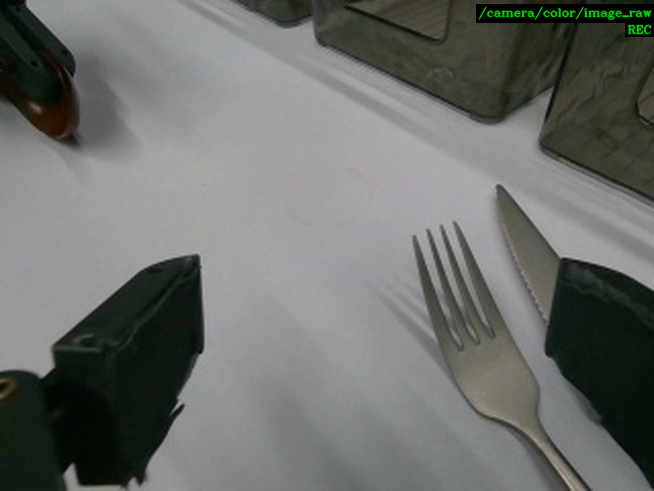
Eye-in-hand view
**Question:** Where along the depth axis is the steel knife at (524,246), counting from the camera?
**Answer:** 166 millimetres

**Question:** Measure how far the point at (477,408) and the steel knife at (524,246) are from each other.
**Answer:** 67 millimetres

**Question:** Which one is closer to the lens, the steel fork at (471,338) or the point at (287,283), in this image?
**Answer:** the steel fork at (471,338)

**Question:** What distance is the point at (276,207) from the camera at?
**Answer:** 195 millimetres

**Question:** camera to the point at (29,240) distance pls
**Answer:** 196 millimetres

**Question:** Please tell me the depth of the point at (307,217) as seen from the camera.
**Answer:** 189 millimetres

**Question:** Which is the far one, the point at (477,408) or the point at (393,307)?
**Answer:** the point at (393,307)

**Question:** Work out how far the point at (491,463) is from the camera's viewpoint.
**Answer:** 118 millimetres

